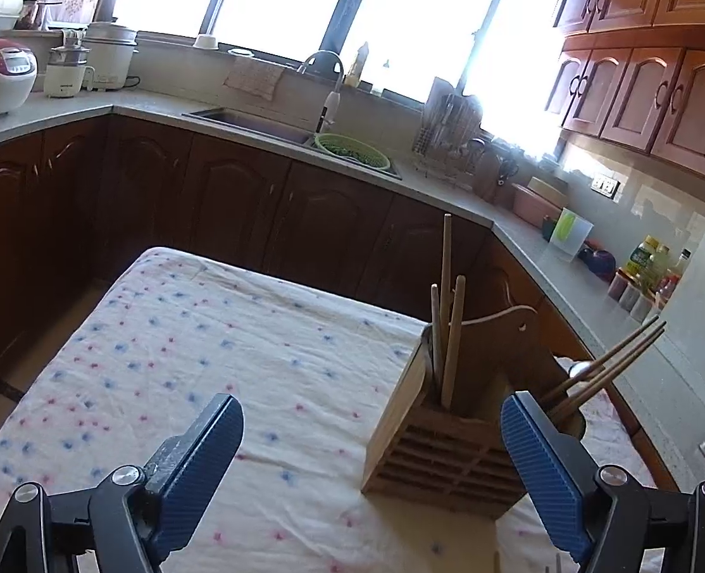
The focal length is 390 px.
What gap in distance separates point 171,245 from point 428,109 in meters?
1.15

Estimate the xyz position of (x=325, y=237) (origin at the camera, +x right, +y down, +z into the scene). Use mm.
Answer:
(-92, -168, 1326)

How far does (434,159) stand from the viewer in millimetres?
1553

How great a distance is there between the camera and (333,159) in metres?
1.21

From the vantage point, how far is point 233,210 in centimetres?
127.5

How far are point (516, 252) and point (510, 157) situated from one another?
0.70 m

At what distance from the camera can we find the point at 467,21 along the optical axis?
156.3 centimetres

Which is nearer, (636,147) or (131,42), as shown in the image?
(636,147)

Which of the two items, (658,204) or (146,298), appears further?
(658,204)

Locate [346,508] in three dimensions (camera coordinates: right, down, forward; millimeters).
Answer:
(-6, 181, 283)

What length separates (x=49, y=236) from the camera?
3.202 ft

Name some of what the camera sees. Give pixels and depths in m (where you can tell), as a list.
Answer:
- slatted wooden utensil holder (437, 446): 0.269 m
- L-shaped counter (564, 270)
- sink (255, 121)
- flowered tablecloth (210, 359): 0.380 m

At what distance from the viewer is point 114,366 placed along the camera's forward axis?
0.32m

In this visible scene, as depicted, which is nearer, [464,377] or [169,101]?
[464,377]

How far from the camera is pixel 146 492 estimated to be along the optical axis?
0.216ft

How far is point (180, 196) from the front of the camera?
124.6cm

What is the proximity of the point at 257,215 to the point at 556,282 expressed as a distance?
95.2 centimetres

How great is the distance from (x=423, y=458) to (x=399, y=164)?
144.8cm
